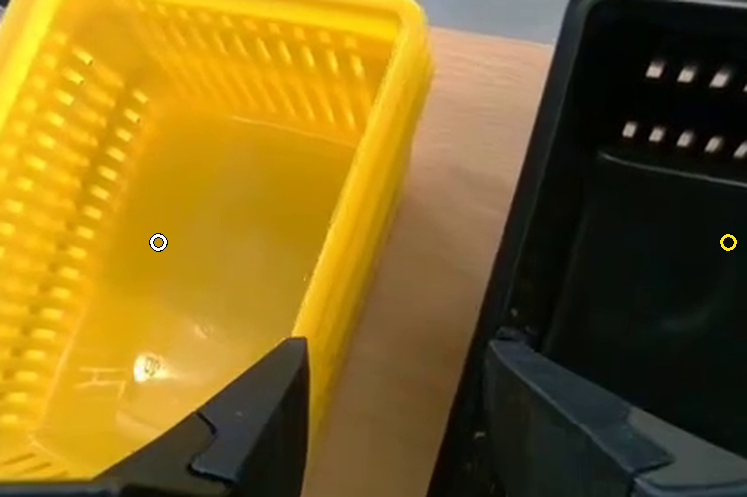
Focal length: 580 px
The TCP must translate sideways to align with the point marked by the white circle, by 7.5 cm to the left.
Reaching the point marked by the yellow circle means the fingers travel 9.6 cm to the right, 0.4 cm up and 5.6 cm forward.
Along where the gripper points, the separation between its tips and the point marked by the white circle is 9.4 cm.
